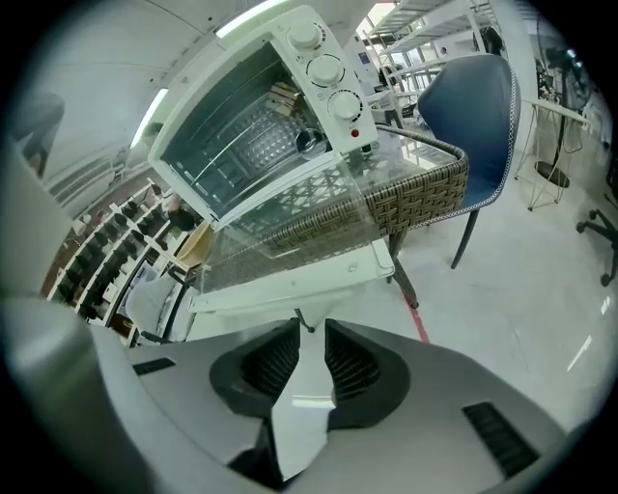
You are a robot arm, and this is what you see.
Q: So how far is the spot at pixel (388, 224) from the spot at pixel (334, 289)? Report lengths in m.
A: 0.113 metres
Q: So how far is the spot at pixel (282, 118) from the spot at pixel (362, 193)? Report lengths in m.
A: 0.400 metres
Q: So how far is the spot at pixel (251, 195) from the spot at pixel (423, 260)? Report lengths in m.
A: 0.826 metres
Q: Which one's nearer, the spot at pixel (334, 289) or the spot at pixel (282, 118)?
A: the spot at pixel (334, 289)
